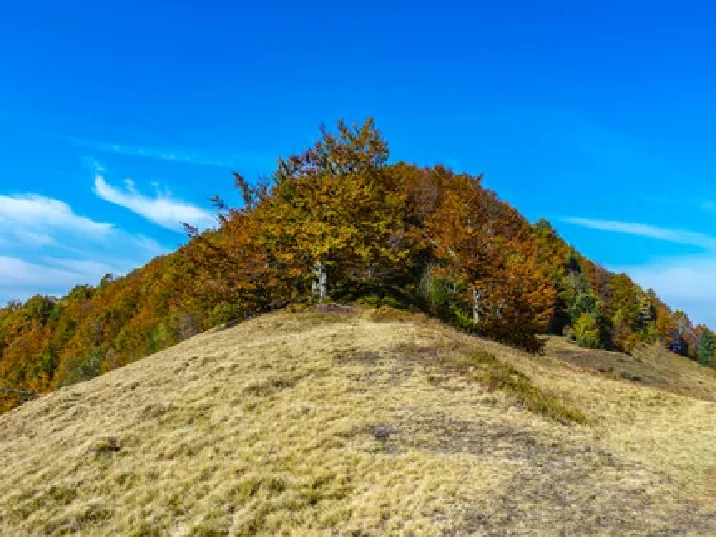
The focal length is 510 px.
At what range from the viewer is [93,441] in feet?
57.5

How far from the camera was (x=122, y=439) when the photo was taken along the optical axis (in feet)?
58.2

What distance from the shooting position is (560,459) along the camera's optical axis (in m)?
14.9

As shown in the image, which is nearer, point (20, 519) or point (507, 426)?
point (20, 519)

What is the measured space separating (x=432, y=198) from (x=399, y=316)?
38.0m

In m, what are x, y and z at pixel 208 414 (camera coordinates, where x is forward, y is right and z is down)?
(19.25, -5.62, 5.51)

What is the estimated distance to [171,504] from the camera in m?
13.3

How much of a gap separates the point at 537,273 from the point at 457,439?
132 ft

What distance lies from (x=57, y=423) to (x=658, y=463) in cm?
2296

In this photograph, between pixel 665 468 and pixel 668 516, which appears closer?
pixel 668 516

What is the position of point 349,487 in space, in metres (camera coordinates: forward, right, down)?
(13.07, -0.20, 5.65)

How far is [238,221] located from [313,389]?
28.9m

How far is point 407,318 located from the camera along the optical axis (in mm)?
37404

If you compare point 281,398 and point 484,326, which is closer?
point 281,398

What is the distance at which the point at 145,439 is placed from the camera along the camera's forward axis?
1758cm

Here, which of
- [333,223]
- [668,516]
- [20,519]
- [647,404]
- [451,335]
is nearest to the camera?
[668,516]

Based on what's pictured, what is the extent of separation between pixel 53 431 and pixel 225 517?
495 inches

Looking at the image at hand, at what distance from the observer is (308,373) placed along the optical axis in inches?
916

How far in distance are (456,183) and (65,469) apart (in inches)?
2037

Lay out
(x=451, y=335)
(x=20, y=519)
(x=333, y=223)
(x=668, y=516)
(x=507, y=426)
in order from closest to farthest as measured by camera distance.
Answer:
(x=668, y=516)
(x=20, y=519)
(x=507, y=426)
(x=451, y=335)
(x=333, y=223)

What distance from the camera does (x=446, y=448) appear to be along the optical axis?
15.5 meters

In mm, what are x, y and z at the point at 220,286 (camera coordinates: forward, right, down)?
(43760, -11789, 1579)

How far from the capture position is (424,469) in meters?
13.7
